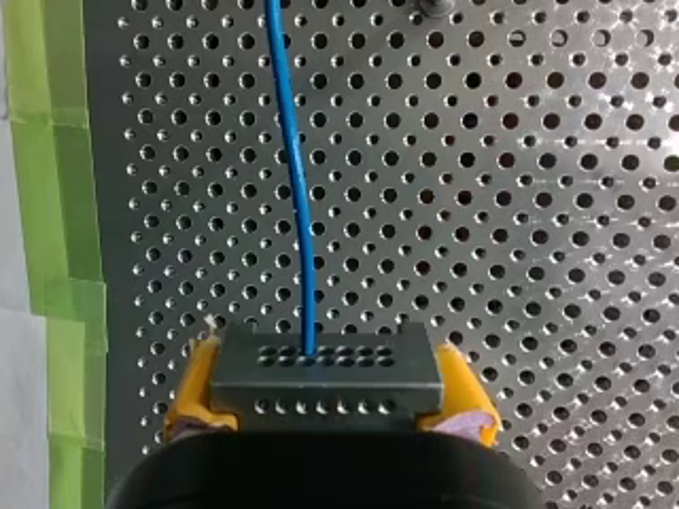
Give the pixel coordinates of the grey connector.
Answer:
(327,370)

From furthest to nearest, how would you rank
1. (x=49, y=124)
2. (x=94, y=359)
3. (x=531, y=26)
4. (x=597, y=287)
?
(x=94, y=359), (x=49, y=124), (x=597, y=287), (x=531, y=26)

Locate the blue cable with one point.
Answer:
[296,160]

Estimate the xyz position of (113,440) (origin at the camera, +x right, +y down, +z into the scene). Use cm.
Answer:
(-14.8, 12.1, 41.1)

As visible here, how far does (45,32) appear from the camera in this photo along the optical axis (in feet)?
1.19

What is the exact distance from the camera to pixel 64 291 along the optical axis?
394 millimetres

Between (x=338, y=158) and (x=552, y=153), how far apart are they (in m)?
0.11

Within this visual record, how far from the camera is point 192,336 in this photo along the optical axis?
387 millimetres

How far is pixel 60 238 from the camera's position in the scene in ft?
1.27

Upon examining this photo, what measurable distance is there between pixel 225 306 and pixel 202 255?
0.110 feet

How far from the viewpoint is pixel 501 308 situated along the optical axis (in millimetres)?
359

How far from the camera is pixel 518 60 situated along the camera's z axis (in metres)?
0.33

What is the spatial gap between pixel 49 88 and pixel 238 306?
16.7cm

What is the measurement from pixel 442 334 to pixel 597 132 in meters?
0.13

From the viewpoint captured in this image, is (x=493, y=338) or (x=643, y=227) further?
(x=493, y=338)

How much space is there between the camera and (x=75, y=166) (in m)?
0.38

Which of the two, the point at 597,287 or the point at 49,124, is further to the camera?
the point at 49,124

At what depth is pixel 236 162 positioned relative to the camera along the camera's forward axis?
1.186 feet

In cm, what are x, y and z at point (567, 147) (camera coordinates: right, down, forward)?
(11.7, -5.5, 33.6)
